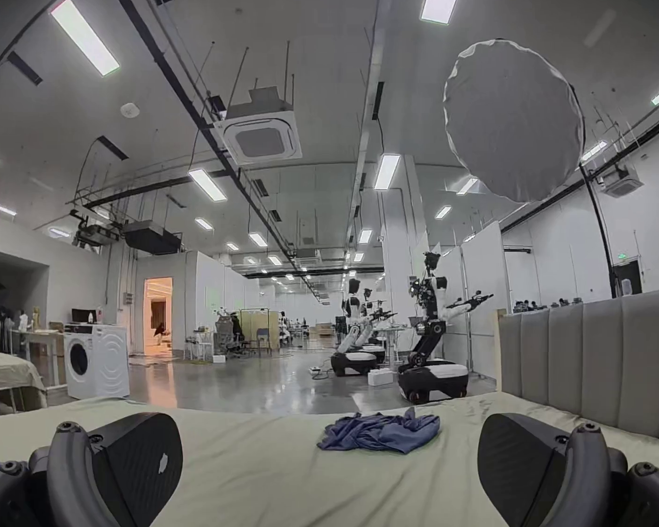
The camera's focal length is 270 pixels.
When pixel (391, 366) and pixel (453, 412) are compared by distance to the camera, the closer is pixel (453, 412).
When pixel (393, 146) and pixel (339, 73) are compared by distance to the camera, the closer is pixel (339, 73).
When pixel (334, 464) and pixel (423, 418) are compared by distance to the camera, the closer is pixel (334, 464).
